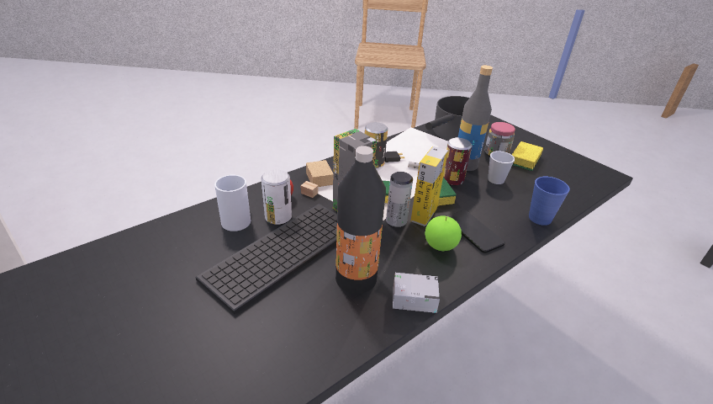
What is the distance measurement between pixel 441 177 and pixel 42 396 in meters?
0.888

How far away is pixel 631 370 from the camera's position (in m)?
1.552

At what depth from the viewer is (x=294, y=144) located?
108.70 inches

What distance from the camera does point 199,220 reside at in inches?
42.31

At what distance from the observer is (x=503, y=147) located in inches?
53.50

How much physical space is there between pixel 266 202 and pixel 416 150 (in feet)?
1.877

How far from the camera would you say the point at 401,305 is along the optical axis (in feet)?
2.858

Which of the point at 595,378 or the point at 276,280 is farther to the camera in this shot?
the point at 595,378

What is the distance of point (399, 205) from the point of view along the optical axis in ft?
3.422

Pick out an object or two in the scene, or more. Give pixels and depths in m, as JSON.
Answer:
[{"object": "box", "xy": [415, 292], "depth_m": 0.863}, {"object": "bottle", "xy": [477, 117], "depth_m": 1.218}, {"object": "cup", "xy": [499, 167], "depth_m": 1.229}, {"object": "sponge", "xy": [526, 156], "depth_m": 1.343}]

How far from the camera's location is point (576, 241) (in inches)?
83.21

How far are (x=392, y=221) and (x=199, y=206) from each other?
0.488 meters

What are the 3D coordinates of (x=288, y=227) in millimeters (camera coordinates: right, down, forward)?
(-160, 61, 1044)

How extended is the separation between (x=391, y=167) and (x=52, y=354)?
0.913 meters

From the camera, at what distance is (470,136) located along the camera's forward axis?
49.39 inches

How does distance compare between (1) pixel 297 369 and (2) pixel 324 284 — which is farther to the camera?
(2) pixel 324 284

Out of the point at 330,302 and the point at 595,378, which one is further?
the point at 595,378

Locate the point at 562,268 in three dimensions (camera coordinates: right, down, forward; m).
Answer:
(0.916, 0.297, 1.957)
